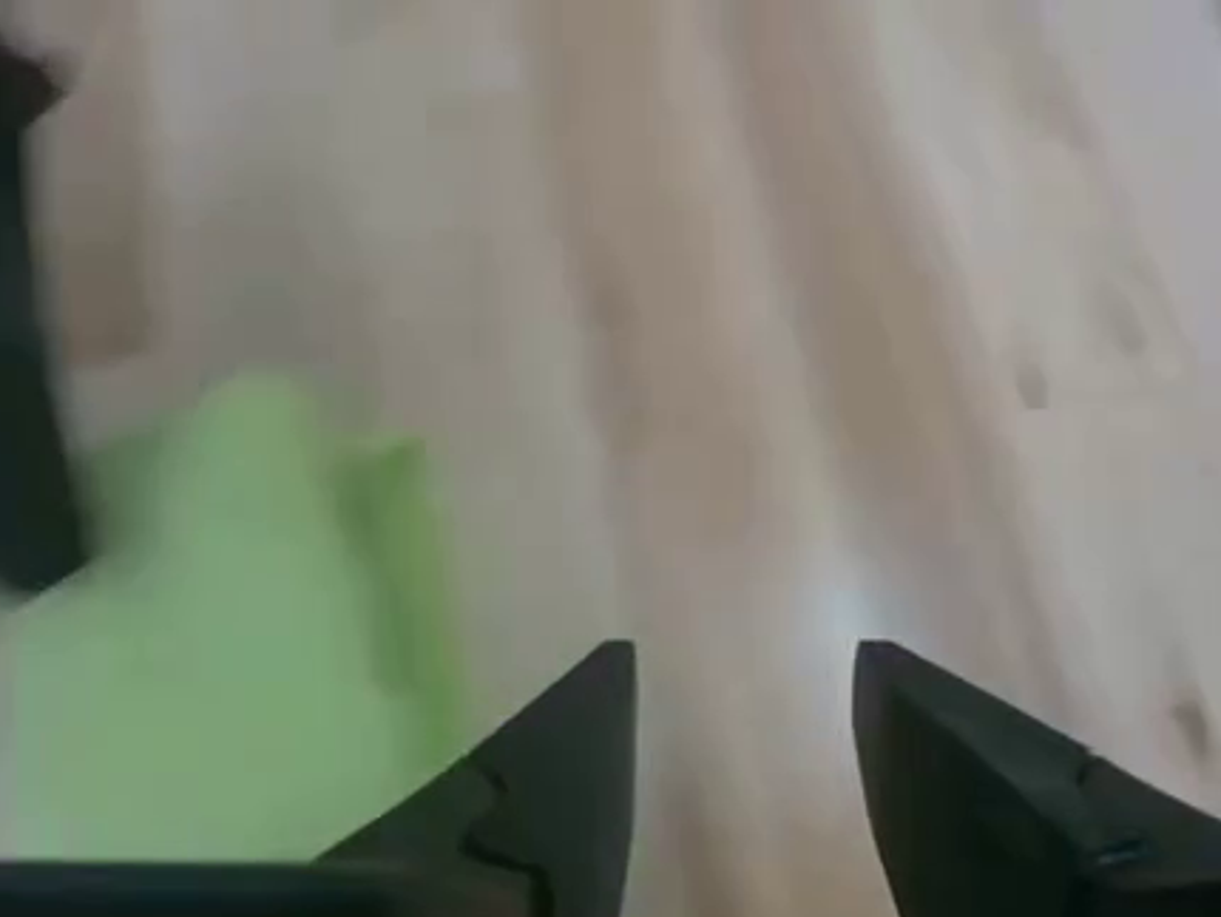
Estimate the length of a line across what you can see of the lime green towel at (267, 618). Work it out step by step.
Real span ≈ 8.3 cm
Endpoints: (8, 629), (448, 611)
Span in the image = √((448 - 8)² + (629 - 611)²) = 440 px
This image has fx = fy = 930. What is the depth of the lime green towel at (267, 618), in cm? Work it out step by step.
Depth = focal length × real span / span in the image = 930 × 8.3 / 440 = 17.5 cm
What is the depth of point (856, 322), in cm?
19.9
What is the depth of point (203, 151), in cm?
20.7
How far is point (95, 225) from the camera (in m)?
0.20
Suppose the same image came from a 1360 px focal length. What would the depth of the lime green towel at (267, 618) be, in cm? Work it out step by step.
Depth = focal length × real span / span in the image = 1360 × 8.3 / 440 = 25.7 cm
